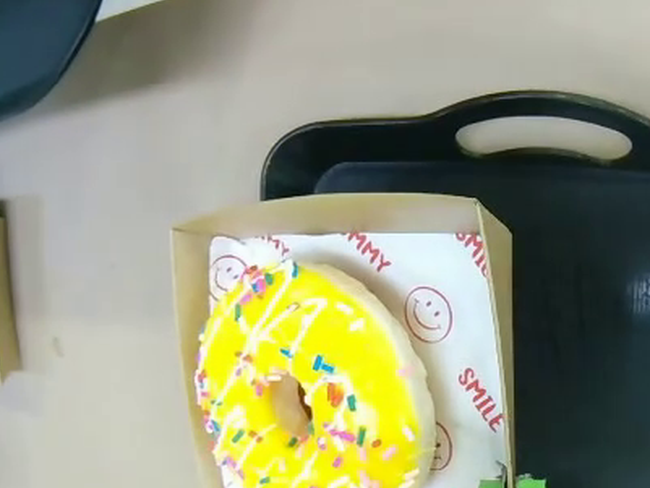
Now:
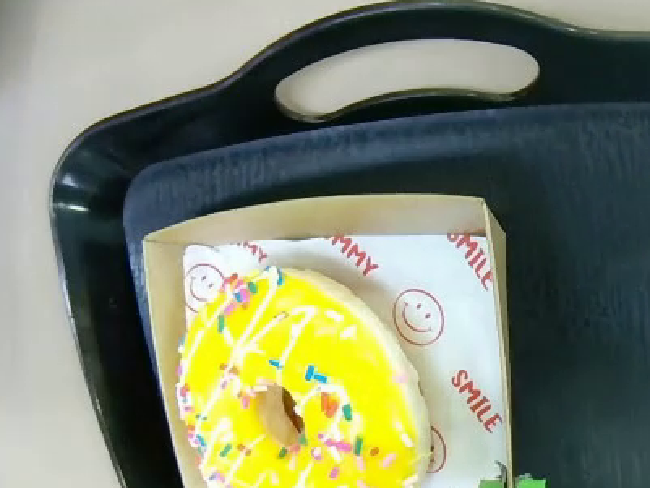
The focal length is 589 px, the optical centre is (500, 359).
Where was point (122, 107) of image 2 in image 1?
[321, 116]
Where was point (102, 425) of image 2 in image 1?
hidden
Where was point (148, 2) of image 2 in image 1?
[352, 42]
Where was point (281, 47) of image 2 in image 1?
[470, 107]
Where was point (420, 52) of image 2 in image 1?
[554, 124]
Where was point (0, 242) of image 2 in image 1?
[184, 196]
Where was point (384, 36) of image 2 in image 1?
[539, 113]
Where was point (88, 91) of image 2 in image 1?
[292, 97]
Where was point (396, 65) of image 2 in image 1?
[537, 130]
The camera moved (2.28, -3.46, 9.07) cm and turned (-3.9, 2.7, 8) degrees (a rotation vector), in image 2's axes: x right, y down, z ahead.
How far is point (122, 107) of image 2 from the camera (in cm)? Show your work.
In image 1: (321, 116)
Lens distortion: too large to triangulate
Estimated depth ≈ 18.7 cm
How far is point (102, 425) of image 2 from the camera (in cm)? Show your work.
In image 1: hidden, so can't triangulate
Estimated depth ≈ 20.4 cm
